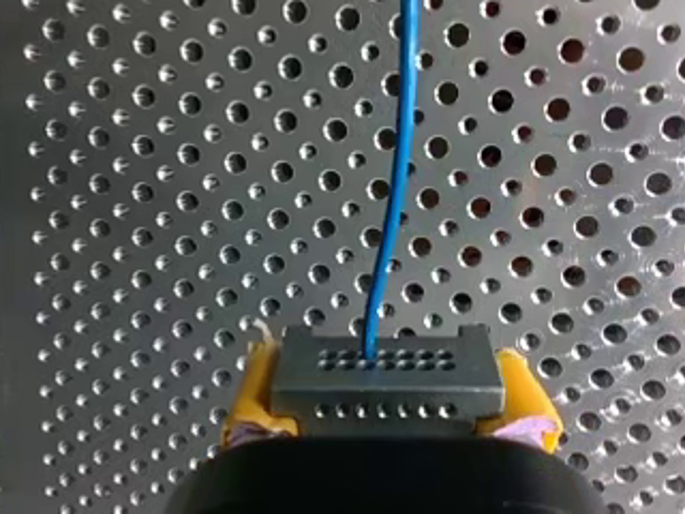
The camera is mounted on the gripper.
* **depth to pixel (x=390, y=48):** 238 millimeters
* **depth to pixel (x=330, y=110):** 250 millimeters
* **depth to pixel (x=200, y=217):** 277 millimeters
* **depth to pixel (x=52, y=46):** 271 millimeters
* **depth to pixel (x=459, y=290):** 258 millimeters
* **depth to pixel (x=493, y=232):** 247 millimeters
